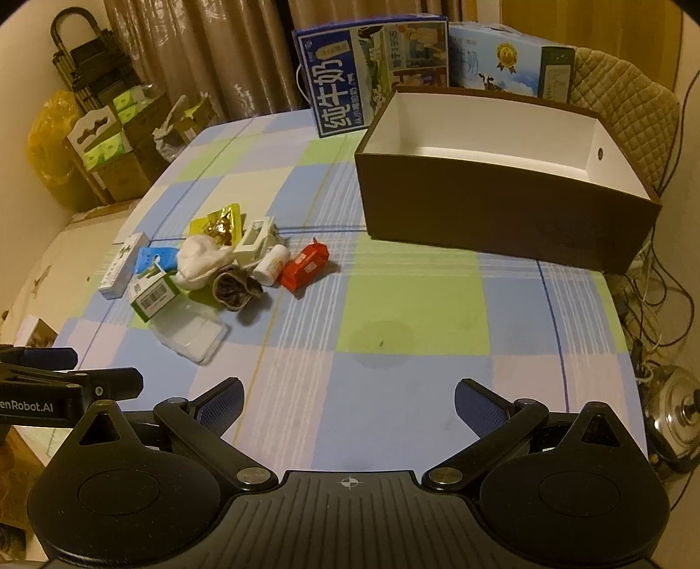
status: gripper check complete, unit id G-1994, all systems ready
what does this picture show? a robot gripper is in front of a table with a checked cloth, holding a pile of small items and an open brown box.
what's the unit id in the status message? it's G-1994
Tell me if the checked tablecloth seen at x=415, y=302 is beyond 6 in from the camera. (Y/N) Y.
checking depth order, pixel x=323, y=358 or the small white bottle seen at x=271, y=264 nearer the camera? Pixel x=323, y=358.
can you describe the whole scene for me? a table covered in a pastel checked cloth has a cluster of small packages and other items on the left and a big open brown box with a white inside on the right. two printed cartons stand at the back near some shiny curtains. a black gripper with two open fingers reaches in from the bottom.
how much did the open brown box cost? i can't tell its price from a photo.
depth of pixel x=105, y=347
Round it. About 14 in.
